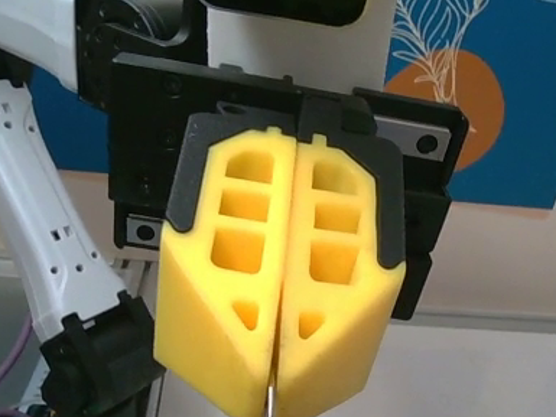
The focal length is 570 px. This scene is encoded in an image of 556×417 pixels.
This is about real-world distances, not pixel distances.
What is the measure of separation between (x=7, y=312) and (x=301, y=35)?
597mm

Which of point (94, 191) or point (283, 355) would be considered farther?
point (94, 191)

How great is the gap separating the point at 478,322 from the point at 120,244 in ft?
2.36

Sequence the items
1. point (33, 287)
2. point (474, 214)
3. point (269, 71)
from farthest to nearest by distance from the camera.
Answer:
point (474, 214) → point (33, 287) → point (269, 71)

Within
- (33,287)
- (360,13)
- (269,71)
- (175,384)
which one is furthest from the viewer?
(175,384)

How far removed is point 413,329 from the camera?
2.306 feet

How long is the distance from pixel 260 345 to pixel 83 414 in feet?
1.22

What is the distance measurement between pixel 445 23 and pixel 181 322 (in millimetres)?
623

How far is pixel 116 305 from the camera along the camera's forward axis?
1.408 ft

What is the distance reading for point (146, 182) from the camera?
167 millimetres

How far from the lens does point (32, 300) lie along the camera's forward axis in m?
0.41

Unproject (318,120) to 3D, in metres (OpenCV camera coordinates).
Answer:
(0.010, -0.021, 0.140)

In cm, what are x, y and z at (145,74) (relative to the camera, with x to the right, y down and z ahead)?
(-3.5, -3.5, 15.1)

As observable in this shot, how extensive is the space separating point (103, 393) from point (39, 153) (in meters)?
0.19

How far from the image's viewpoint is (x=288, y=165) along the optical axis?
0.13 m

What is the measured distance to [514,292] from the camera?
0.83m

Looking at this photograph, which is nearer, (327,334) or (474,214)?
(327,334)

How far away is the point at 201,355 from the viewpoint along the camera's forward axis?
0.11 m

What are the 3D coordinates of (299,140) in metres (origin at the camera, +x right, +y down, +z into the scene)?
(0.005, -0.016, 0.135)

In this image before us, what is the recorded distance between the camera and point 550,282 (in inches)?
32.57

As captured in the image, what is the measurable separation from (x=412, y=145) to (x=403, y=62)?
53.3 centimetres

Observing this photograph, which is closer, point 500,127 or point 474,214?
point 500,127

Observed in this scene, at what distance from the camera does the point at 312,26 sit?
0.15 metres
